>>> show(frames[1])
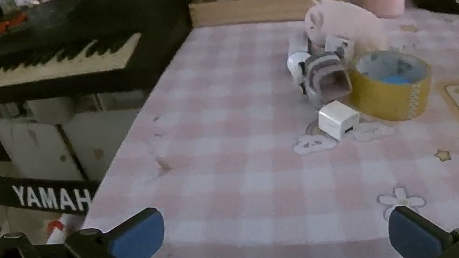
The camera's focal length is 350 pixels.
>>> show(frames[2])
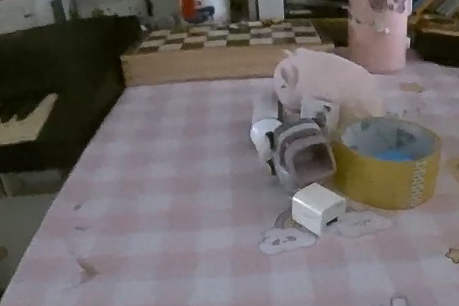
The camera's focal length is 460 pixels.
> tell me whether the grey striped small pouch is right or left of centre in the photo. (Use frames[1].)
Right
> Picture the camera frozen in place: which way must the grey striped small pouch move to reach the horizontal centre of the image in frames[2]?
Left
